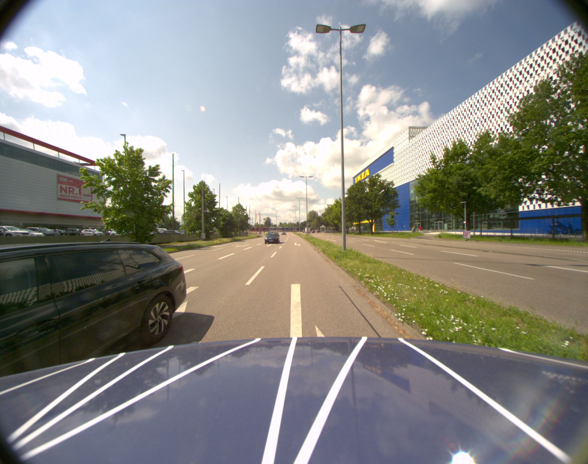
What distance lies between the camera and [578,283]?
6358mm

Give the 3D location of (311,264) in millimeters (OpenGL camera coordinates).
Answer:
(773, -1423, -9676)

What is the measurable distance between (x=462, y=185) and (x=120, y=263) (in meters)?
33.7

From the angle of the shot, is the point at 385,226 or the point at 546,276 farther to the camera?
the point at 385,226

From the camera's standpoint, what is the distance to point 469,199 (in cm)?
3010

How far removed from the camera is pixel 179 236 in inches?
1507

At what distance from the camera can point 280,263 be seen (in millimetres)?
10346

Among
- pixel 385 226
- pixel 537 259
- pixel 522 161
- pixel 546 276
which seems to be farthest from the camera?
pixel 385 226

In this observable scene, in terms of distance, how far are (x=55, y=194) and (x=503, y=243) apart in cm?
10610

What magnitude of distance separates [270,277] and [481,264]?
31.7ft

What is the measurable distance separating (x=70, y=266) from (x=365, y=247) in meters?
18.0

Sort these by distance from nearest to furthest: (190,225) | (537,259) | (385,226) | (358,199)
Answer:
(537,259), (190,225), (358,199), (385,226)

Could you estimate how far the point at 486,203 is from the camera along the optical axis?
25.7 meters

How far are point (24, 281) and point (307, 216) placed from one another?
130ft

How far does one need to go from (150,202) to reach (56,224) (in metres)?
76.5

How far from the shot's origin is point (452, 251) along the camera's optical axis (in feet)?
52.5

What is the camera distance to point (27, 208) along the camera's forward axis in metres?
57.6

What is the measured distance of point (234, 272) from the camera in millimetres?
8415

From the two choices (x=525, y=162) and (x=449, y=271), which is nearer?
(x=449, y=271)

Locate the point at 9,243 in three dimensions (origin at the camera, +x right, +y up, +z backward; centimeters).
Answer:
(-2065, -67, -1493)

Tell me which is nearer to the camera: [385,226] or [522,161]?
[522,161]

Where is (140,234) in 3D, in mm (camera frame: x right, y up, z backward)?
(-14900, -12, -19889)

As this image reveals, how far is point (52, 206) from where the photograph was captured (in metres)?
63.9
